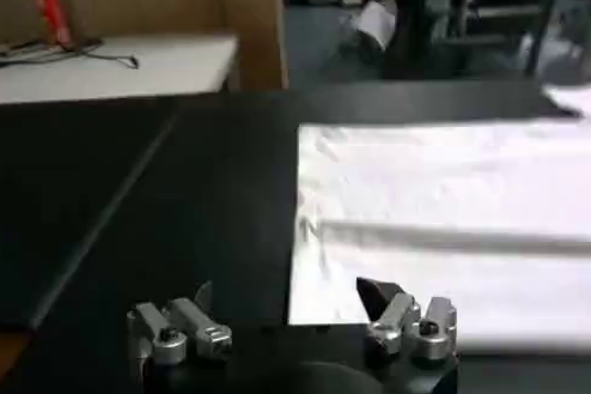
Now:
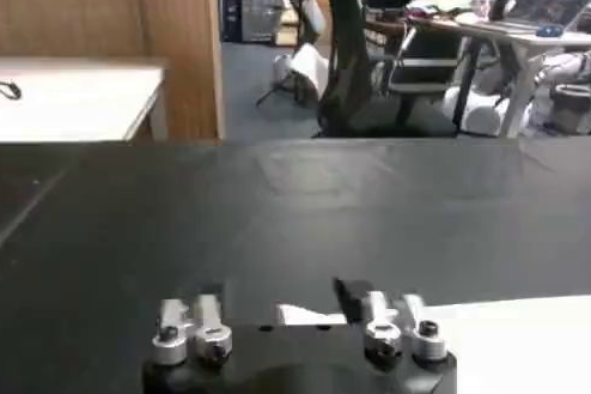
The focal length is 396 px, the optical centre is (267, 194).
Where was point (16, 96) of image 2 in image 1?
[135, 66]
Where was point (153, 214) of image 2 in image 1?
[239, 133]
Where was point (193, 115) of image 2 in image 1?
[262, 76]
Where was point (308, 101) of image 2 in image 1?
[374, 62]
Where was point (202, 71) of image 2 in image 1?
[269, 38]
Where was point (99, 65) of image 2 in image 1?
[188, 39]
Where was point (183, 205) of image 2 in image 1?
[258, 128]
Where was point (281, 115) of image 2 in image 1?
[347, 77]
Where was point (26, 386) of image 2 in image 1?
[185, 202]
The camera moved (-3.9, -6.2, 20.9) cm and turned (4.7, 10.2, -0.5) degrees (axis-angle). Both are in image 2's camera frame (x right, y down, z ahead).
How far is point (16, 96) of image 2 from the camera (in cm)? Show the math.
Same point in image 1: (135, 66)
Lens distortion: small
Corrected for the turn = (135, 66) rotated by (-4.7, -10.2, 0.5) degrees = (56, 91)
Disparity in x = 56 - 16 = 40 px
Pixels from centre = 56 - 267 = -211 px
Depth = (focal length * move right - pixels from centre * move ahead) / disparity = (396 * (-3.9) - (-211) * 20.9) / 40 = (-1544.4 - (-4409.9)) / 40 = 2865.5 / 40 = 71.6 cm
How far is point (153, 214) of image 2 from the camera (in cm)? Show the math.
Same point in image 1: (239, 133)
Lens distortion: small
Corrected for the turn = (239, 133) rotated by (-4.7, -10.2, 0.5) degrees = (167, 164)
Disparity in y = 164 - 214 = -50 px
Pixels from centre = 164 - 194 = -30 px
Depth = (focal length * move down - pixels from centre * move ahead) / disparity = (396 * (-6.2) - (-30) * 20.9) / (-50) = (-2455.2 - (-627)) / (-50) = -1828.2 / (-50) = 36.6 cm
